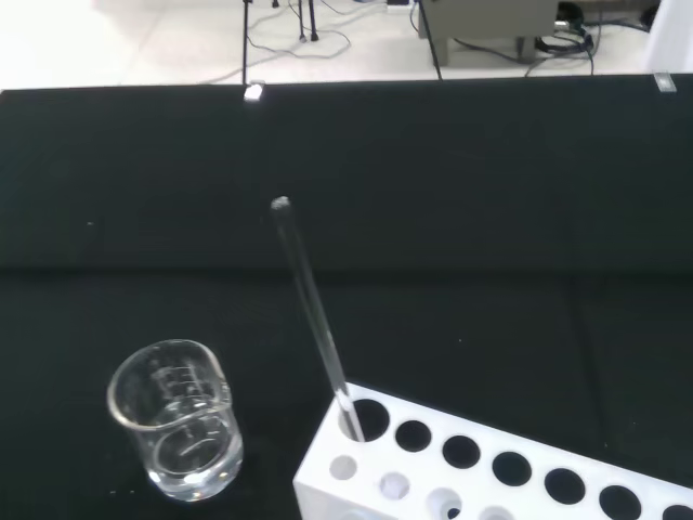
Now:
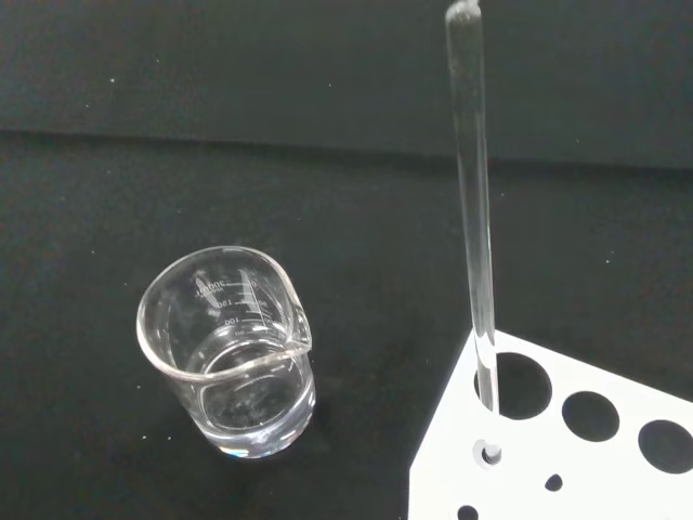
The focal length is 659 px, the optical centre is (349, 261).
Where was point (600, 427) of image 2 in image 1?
[418, 442]
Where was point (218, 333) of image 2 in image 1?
[169, 407]
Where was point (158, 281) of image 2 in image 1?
[123, 367]
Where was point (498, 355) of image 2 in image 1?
[355, 402]
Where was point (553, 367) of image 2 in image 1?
[392, 407]
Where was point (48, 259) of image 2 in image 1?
[36, 364]
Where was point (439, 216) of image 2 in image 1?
[338, 314]
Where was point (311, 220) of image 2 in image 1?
[242, 322]
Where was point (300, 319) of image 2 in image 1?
[223, 387]
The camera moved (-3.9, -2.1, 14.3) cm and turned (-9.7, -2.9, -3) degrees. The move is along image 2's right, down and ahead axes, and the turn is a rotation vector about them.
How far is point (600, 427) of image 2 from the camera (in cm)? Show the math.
In image 1: (418, 442)
Lens distortion: small
Corrected for the turn = (418, 442) rotated by (9.7, 2.9, 3) degrees = (443, 331)
Disparity in x = 443 - 600 = -157 px
Pixels from centre = 443 - 349 = 94 px
Depth = (focal length * move right - pixels from centre * move ahead) / disparity = (659 * (-3.9) - 94 * 14.3) / (-157) = (-2570.1 - 1344.2) / (-157) = -3914.3 / (-157) = 24.9 cm
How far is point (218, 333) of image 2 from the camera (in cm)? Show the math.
In image 1: (169, 407)
Lens distortion: small
Corrected for the turn = (169, 407) rotated by (9.7, 2.9, 3) degrees = (204, 284)
Disparity in y = 284 - 333 = -49 px
Pixels from centre = 284 - 261 = 23 px
Depth = (focal length * move down - pixels from centre * move ahead) / disparity = (659 * (-2.1) - 23 * 14.3) / (-49) = (-1383.9 - 328.9) / (-49) = -1712.8 / (-49) = 35.0 cm
